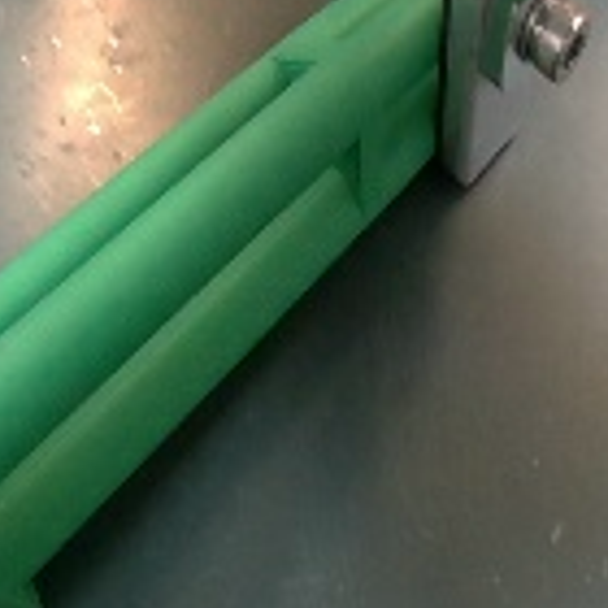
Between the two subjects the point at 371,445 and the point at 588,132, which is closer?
the point at 371,445

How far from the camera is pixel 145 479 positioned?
12.2cm

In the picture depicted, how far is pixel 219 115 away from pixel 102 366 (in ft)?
0.133

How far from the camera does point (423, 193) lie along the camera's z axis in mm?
138

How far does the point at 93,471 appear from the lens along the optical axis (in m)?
0.109

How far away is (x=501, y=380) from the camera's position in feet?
0.399

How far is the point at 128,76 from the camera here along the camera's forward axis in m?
0.157

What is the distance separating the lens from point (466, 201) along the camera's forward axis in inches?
5.39

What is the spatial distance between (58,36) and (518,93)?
10.8 cm

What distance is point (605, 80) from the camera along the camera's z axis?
5.75 inches

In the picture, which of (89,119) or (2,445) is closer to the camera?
(2,445)

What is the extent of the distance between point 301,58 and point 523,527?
72 millimetres

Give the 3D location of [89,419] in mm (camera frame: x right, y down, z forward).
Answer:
(-32, 13, 108)

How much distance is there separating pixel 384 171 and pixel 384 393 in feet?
0.104

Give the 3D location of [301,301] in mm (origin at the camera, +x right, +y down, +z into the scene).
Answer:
(0, 0, 132)

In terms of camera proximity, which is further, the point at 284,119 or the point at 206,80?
the point at 206,80

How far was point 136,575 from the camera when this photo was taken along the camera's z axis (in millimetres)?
116

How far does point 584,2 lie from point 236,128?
3.66 inches

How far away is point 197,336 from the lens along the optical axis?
4.47 inches

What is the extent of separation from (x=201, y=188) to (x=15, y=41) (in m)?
0.086

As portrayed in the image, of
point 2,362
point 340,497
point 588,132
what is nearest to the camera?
point 2,362

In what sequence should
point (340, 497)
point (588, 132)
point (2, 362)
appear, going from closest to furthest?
point (2, 362) → point (340, 497) → point (588, 132)

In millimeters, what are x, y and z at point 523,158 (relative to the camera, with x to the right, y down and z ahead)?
(47, -23, 140)
